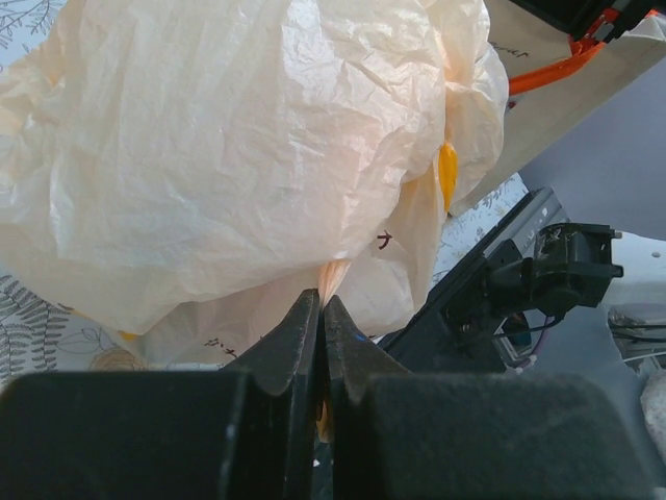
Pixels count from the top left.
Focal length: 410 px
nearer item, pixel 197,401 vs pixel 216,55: Pixel 197,401.
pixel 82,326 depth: 10.9 inches.
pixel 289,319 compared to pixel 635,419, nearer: Pixel 289,319.
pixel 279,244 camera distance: 5.2 inches.
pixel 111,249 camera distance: 5.1 inches.
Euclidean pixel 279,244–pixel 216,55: 2.6 inches.
